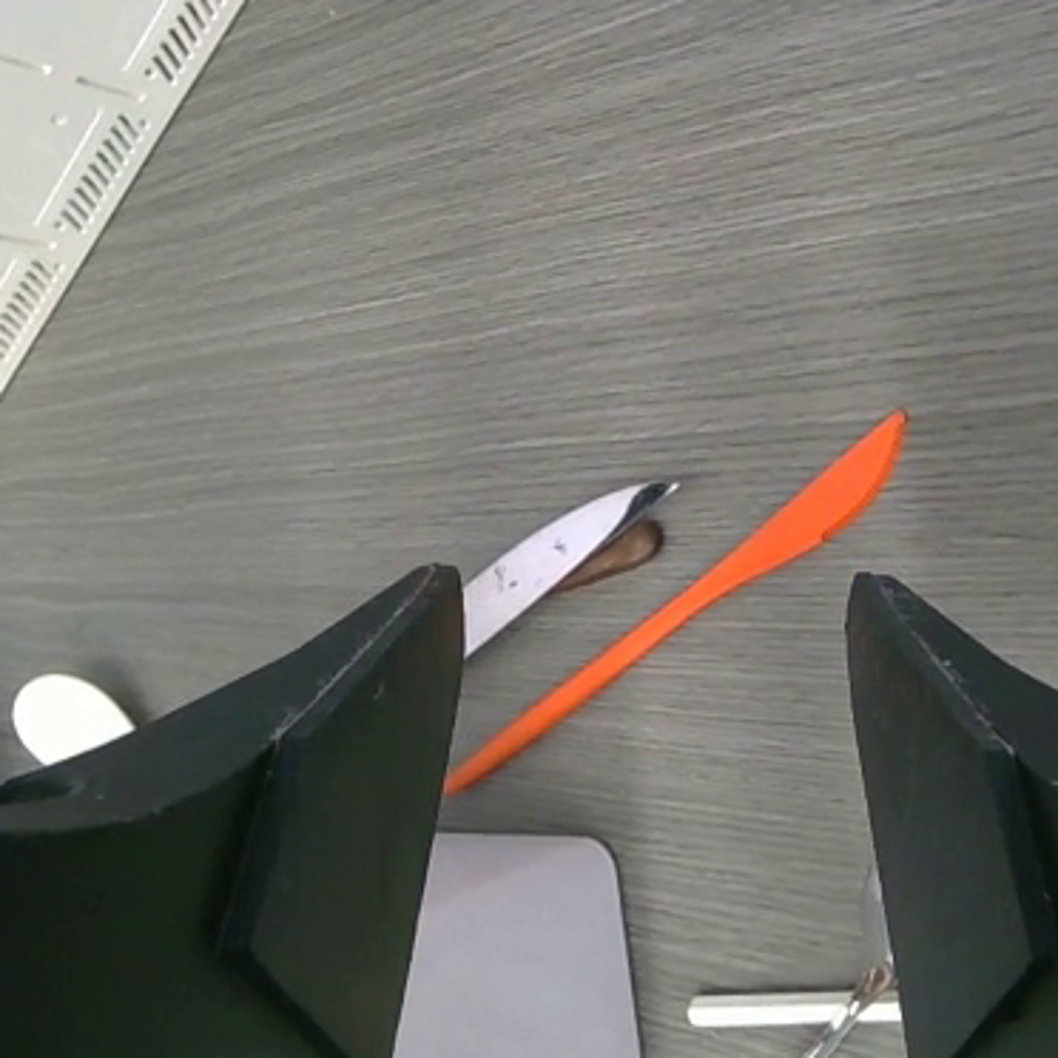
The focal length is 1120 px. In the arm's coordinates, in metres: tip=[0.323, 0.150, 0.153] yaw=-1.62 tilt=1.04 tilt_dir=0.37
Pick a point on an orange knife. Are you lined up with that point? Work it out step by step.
Orange knife: pixel (831, 501)
Where the gripper would land, going straight down: (984, 556)
Error right in the picture ≈ -0.038 m
Error up in the picture ≈ 0.013 m
Picture right, in the arm's axes = (cos(yaw), sin(yaw)) = (cos(-1.62), sin(-1.62)) = (-0.049, -0.999)
Picture up, in the arm's axes = (-sin(yaw), cos(yaw)) = (0.999, -0.049)
Move = error right × picture right + error up × picture up = -0.038 × (-0.049, -0.999) + 0.013 × (0.999, -0.049) = (0.015, 0.037) m
New position = tip + move = (0.323, 0.150) + (0.015, 0.037) = (0.338, 0.187) m
Distance to move = √(0.015² + 0.037²) = 0.040 m
Lined up (within 0.02 m)? 0.040 ≥ 0.02, so no
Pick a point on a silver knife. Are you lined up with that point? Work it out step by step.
Silver knife: pixel (530, 573)
Where the gripper would land, going straight down: (984, 556)
Error right in the picture ≈ -0.128 m
Error up in the picture ≈ -0.008 m
Picture right, in the arm's axes = (cos(yaw), sin(yaw)) = (cos(-1.62), sin(-1.62)) = (-0.049, -0.999)
Picture up, in the arm's axes = (-sin(yaw), cos(yaw)) = (0.999, -0.049)
Move = error right × picture right + error up × picture up = -0.128 × (-0.049, -0.999) + (-0.008) × (0.999, -0.049) = (-0.002, 0.128) m
New position = tip + move = (0.323, 0.150) + (-0.002, 0.128) = (0.321, 0.278) m
Distance to move = √((-0.002)² + 0.128²) = 0.128 m
Lined up (within 0.02 m)? 0.128 ≥ 0.02, so no
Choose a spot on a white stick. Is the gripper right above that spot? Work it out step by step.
White stick: pixel (738, 1008)
Where the gripper would land, going straight down: (984, 556)
Error right in the picture ≈ -0.066 m
Error up in the picture ≈ -0.122 m
Picture right, in the arm's axes = (cos(yaw), sin(yaw)) = (cos(-1.62), sin(-1.62)) = (-0.049, -0.999)
Picture up, in the arm's axes = (-sin(yaw), cos(yaw)) = (0.999, -0.049)
Move = error right × picture right + error up × picture up = -0.066 × (-0.049, -0.999) + (-0.122) × (0.999, -0.049) = (-0.119, 0.072) m
New position = tip + move = (0.323, 0.150) + (-0.119, 0.072) = (0.204, 0.222) m
Distance to move = √((-0.119)² + 0.072²) = 0.139 m
Lined up (within 0.02 m)? 0.139 ≥ 0.02, so no
